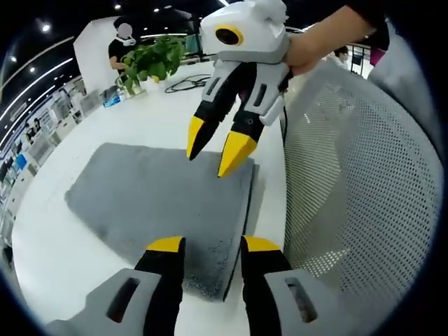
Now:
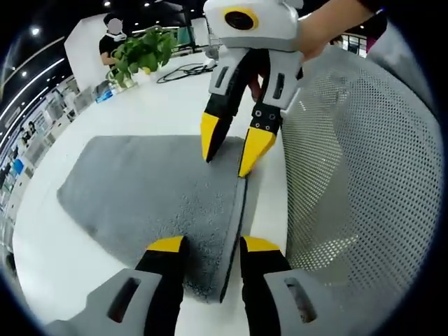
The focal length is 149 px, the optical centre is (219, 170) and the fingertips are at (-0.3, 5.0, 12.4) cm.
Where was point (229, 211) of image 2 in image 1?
[235, 222]
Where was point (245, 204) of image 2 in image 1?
[248, 212]
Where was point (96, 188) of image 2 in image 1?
[106, 193]
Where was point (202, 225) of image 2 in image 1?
[208, 230]
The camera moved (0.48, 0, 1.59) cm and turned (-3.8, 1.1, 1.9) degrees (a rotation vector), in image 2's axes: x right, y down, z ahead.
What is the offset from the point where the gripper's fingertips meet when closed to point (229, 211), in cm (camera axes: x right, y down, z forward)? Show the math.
In image 1: (235, 222)
Lens distortion: small
Corrected for the turn = (235, 222) rotated by (3.8, -1.1, -1.9) degrees = (233, 211)
Disparity in x = 233 - 229 = 4 px, too small to triangulate
Depth: about 14.1 cm
Right of the camera = (x - centre x) * depth / focal length = (229 - 219) * 14.1 / 149 = 0.9 cm
Down from the camera = (y - centre y) * depth / focal length = (211 - 170) * 14.1 / 149 = 3.9 cm
Offset = (right, down, depth) - fingertips = (0.9, 3.9, 14.1) - (-0.3, 5.0, 12.4) = (1.2, -1.1, 1.7) cm
Between the fingers? no
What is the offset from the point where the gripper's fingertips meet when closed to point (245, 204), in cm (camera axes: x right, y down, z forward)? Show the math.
In image 1: (248, 212)
Lens distortion: small
Corrected for the turn = (248, 212) rotated by (3.8, -1.1, -1.9) degrees = (246, 200)
Disparity in y = 200 - 204 = -4 px, too small to triangulate
Depth: about 15.1 cm
Right of the camera: about 2.7 cm
Down from the camera: about 3.6 cm
Offset = (right, down, depth) - fingertips = (2.7, 3.6, 15.1) - (-0.3, 5.0, 12.4) = (3.0, -1.4, 2.7) cm
Between the fingers? no
